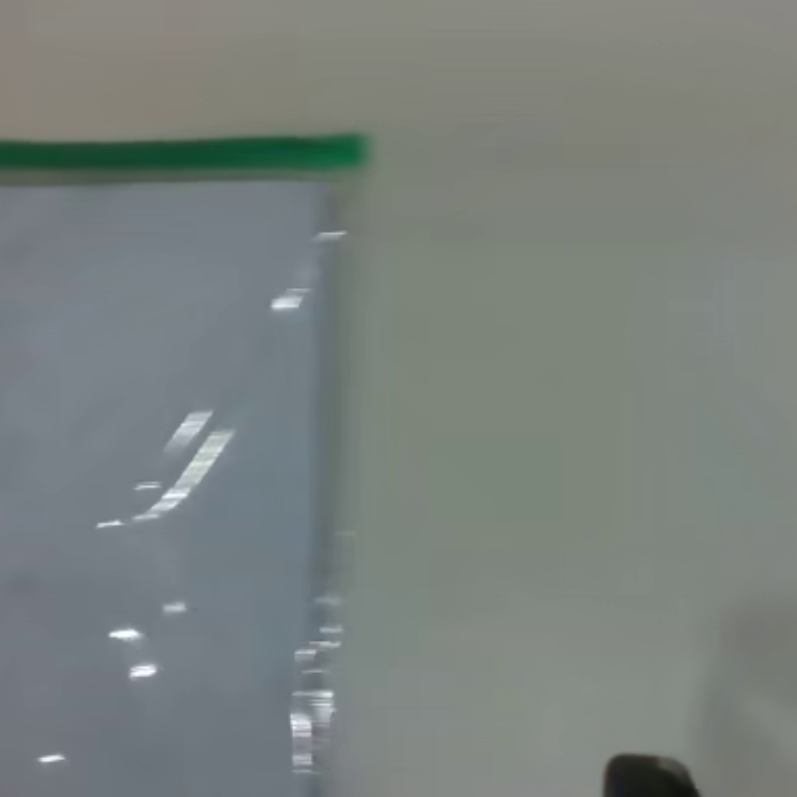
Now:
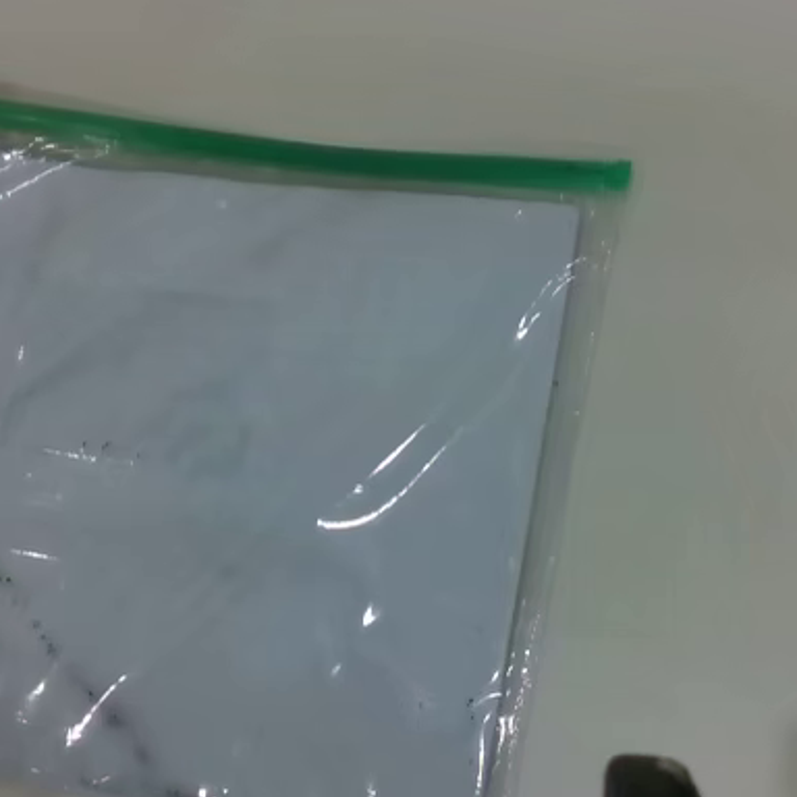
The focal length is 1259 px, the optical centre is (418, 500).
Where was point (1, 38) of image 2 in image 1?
out of view
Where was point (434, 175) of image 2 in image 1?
[178, 163]
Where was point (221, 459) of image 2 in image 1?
out of view
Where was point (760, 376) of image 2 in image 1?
[516, 329]
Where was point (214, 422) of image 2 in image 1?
out of view
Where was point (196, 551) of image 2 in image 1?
out of view
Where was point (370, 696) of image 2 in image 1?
[180, 690]
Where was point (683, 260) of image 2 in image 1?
[430, 224]
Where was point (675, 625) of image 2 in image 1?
[465, 578]
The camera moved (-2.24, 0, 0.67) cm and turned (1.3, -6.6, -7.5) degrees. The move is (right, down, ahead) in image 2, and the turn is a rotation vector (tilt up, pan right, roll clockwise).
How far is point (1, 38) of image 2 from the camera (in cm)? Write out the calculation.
Same point in image 1: out of view, so can't triangulate
Depth by eye ~ 48.2 cm
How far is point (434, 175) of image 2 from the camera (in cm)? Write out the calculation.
Same point in image 1: (178, 163)
Lens distortion: small
With the camera's turn undone = (178, 163) rotated by (-1.3, 6.6, 7.5) degrees = (369, 179)
Parallax in x = 369 - 434 = -65 px
Pixels from centre = 369 - 418 = -49 px
Depth = (focal length * move right - pixels from centre * move ahead) / parallax = (1259 * (-2.24) - (-49) * 0.67) / (-65) = (-2820.16 - (-32.83)) / (-65) = -2787.33 / (-65) = 42.9 cm
